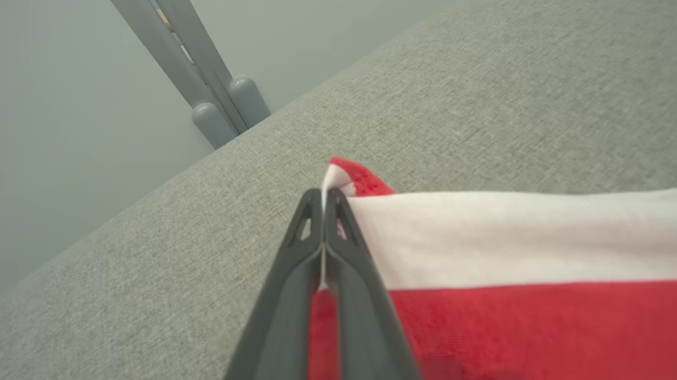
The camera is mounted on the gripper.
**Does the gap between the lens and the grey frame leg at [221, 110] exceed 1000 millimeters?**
no

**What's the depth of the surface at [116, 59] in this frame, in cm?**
34.2 centimeters

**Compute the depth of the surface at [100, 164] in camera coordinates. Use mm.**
402 millimeters

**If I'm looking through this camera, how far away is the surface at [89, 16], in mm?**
304 millimeters

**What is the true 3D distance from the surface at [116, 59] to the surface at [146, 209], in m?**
0.270 meters

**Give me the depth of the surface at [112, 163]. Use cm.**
41.0 centimeters

